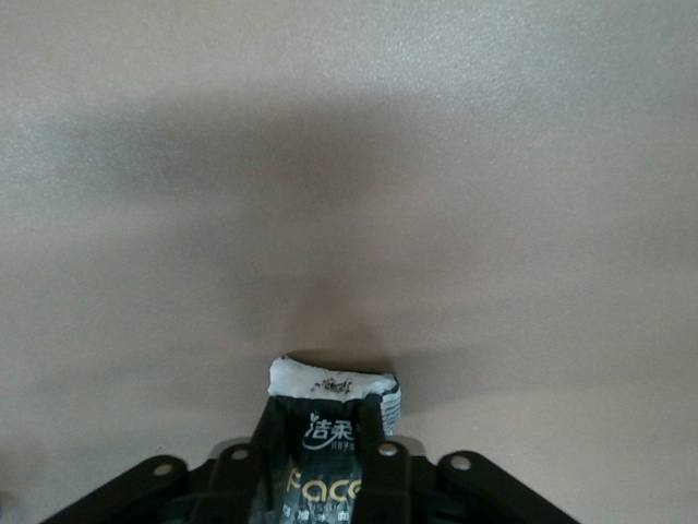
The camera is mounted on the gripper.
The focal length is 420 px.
- Tell me which of pixel (617, 307) and pixel (611, 20) is more distant from the lens.
- pixel (617, 307)
- distance from camera to the dark wrapper at (327, 438)?
- about 14.0cm
- So how far away from us is pixel (326, 145) in this picture?
- about 13.5cm
- depth check: pixel (164, 414) beyond pixel (152, 490)? True or false?
- true
- Taking 8.7cm as the threshold, is pixel (435, 430) beyond it from the camera? True or false?
- true
- What's the distance between pixel (617, 307) and pixel (326, 145)?
- about 12.0cm
- Pixel (640, 32): more than 6cm from the lens or not? True or false?
- true
